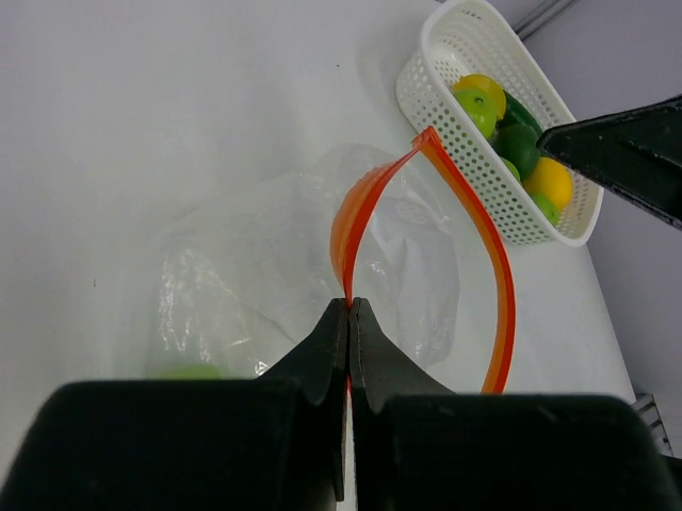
I'd like the distance from the camera to point (519, 295). (Unit: meters) Number only. 0.580
Where along the depth axis is point (546, 367), counting from the camera (meters)? Number only. 0.569
is point (119, 423) further away than 0.02 m from cam
Answer yes or no. Yes
